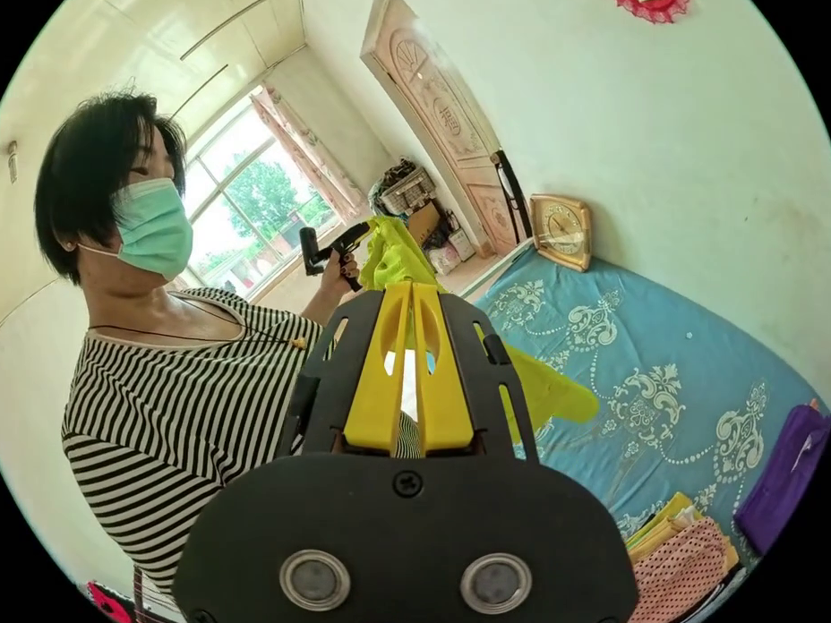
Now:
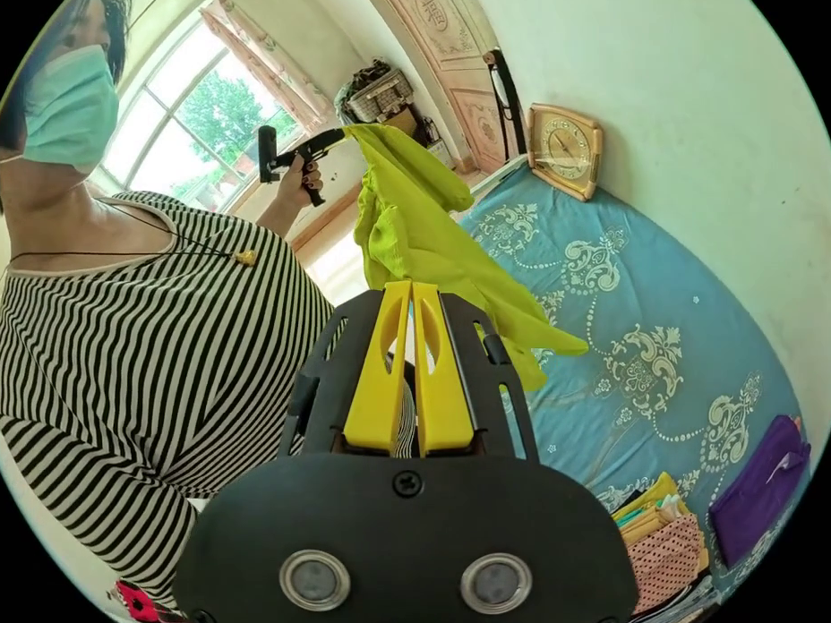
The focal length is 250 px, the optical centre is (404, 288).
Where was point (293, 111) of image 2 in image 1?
[331, 202]
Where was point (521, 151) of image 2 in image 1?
[528, 235]
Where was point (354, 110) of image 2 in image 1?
[385, 204]
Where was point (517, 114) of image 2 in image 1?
[521, 203]
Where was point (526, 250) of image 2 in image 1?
[535, 320]
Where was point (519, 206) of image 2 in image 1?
[528, 283]
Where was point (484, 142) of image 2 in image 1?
[499, 229]
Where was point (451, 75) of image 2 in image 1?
[467, 173]
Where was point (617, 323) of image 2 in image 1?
[618, 371]
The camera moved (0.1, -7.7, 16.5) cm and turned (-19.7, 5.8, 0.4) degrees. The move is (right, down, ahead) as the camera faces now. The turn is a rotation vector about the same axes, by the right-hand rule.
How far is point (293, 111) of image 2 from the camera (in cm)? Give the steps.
Same point in image 1: (331, 202)
Lens distortion: too large to triangulate
Depth ≈ 223.4 cm
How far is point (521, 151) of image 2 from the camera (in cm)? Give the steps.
Same point in image 1: (528, 235)
Lens distortion: too large to triangulate
Depth ≈ 115.2 cm
